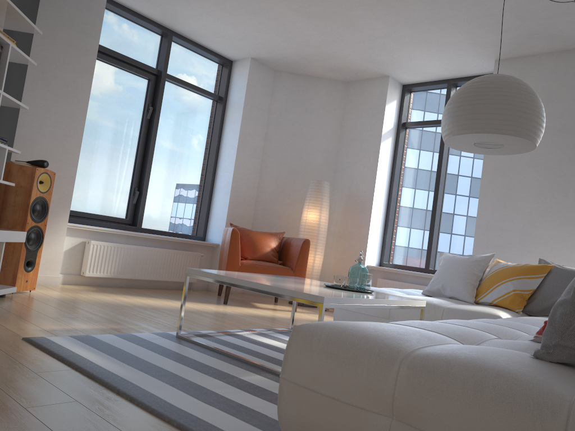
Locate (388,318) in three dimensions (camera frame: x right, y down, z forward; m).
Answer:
(0.76, 0.78, 3.78)

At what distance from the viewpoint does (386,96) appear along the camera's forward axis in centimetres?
627

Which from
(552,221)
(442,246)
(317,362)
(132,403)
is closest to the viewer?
(317,362)

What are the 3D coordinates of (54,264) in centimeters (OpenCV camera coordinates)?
(-218, 45, 465)

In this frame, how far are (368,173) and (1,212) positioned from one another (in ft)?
13.3

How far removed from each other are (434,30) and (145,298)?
384 centimetres

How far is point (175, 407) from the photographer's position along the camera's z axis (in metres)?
1.83

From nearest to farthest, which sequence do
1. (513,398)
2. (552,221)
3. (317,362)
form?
(513,398) → (317,362) → (552,221)

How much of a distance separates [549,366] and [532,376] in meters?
0.15

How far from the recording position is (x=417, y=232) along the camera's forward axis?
245 inches

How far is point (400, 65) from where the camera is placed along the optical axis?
5927 millimetres

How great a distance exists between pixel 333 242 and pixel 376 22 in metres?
2.76

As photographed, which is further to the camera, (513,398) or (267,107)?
(267,107)

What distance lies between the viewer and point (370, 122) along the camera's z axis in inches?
251

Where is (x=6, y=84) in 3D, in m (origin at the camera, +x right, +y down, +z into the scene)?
(-2.30, -1.07, 4.08)

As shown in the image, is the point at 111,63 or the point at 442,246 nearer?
the point at 111,63

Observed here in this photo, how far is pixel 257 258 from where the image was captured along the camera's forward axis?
5450mm

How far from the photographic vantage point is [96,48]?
4.83 meters

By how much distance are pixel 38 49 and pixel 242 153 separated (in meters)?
2.60

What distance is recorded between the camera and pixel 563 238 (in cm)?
472

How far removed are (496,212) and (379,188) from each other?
5.00 feet

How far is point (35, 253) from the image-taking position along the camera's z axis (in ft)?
13.2

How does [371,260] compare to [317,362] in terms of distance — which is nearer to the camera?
[317,362]
